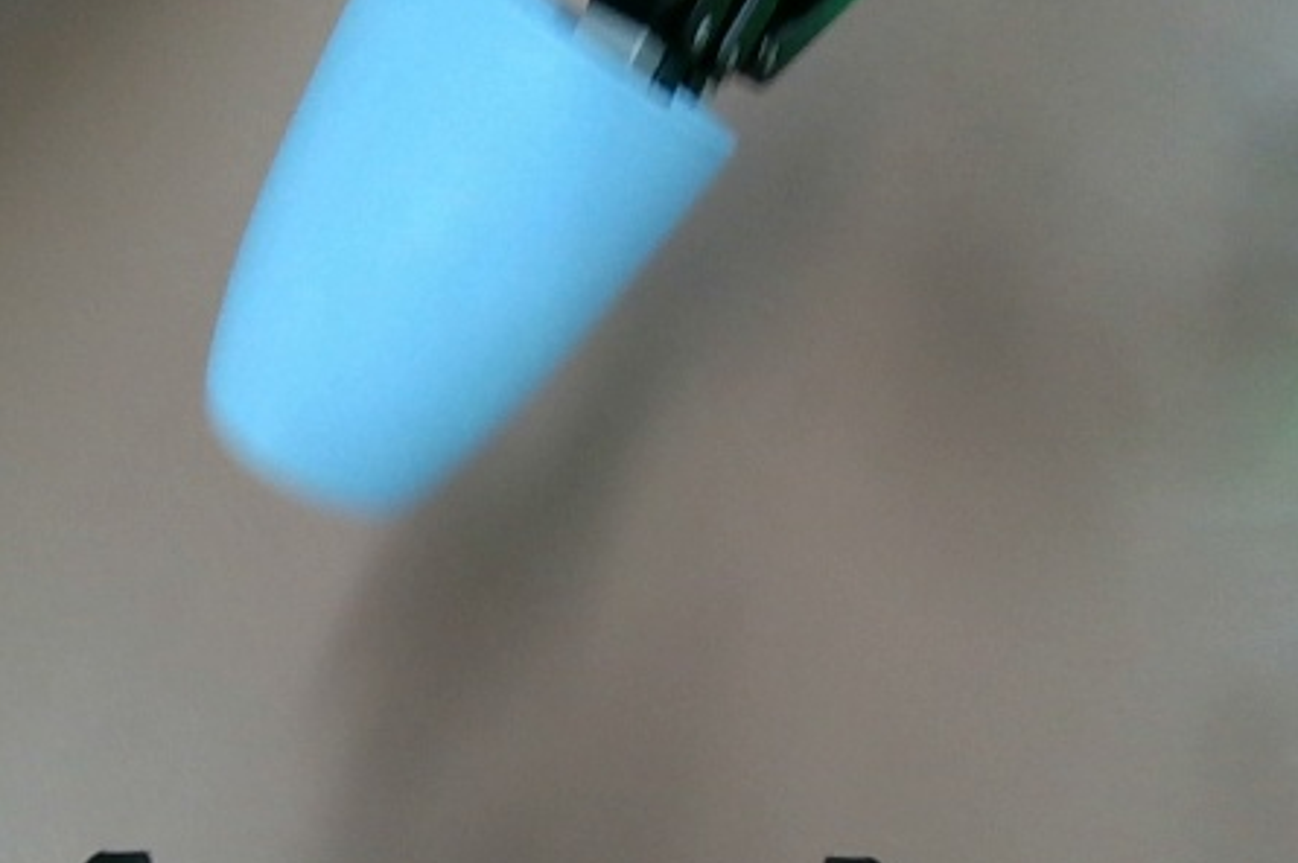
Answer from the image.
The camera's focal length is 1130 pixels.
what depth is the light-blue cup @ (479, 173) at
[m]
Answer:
approx. 0.253 m
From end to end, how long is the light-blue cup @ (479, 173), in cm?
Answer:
approx. 13.6 cm
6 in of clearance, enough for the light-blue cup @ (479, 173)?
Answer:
yes
